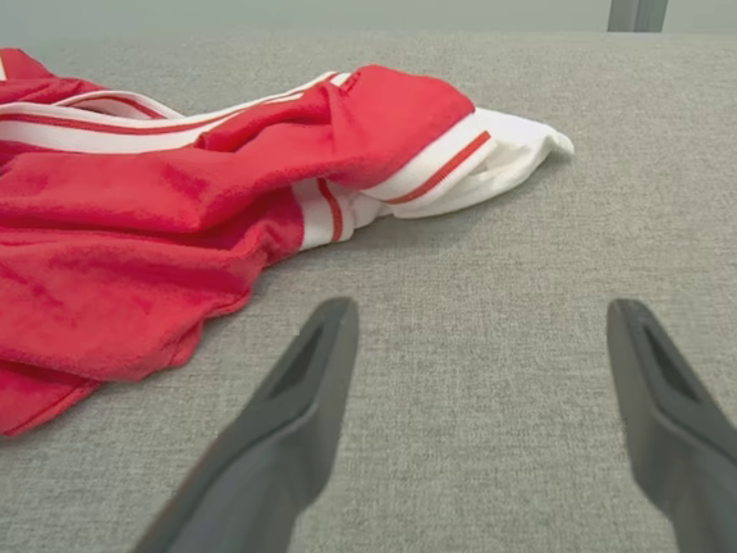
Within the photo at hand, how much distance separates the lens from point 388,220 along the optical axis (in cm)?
24.2

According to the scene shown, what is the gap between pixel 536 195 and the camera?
0.809 ft

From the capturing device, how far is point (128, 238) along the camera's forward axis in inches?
7.95

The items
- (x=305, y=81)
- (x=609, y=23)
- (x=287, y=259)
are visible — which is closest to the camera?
(x=287, y=259)

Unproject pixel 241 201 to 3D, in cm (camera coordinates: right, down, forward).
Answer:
(-4.0, -2.4, 21.3)

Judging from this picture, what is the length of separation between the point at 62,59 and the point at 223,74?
100 millimetres

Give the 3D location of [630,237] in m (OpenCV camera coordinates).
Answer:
(0.098, -0.015, 0.224)

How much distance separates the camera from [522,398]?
181 millimetres

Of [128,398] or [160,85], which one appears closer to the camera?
[128,398]

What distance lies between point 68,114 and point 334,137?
0.107 m

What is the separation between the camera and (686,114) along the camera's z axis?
0.284 meters

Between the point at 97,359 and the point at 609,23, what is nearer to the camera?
the point at 97,359

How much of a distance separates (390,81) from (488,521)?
161mm

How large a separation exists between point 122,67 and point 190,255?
0.681ft

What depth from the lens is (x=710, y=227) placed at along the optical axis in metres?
0.224

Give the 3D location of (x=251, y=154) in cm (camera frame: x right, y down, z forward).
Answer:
(-3.8, -4.1, 21.8)

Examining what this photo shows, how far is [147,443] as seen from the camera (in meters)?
0.186

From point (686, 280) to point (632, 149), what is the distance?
8.4 cm

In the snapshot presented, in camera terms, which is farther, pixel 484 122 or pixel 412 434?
pixel 484 122

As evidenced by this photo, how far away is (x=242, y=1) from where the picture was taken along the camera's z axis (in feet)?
2.241

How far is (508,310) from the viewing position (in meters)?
0.205

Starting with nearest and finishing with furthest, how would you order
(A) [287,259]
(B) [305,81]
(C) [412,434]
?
(C) [412,434] < (A) [287,259] < (B) [305,81]

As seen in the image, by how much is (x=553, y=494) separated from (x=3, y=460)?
0.152 m
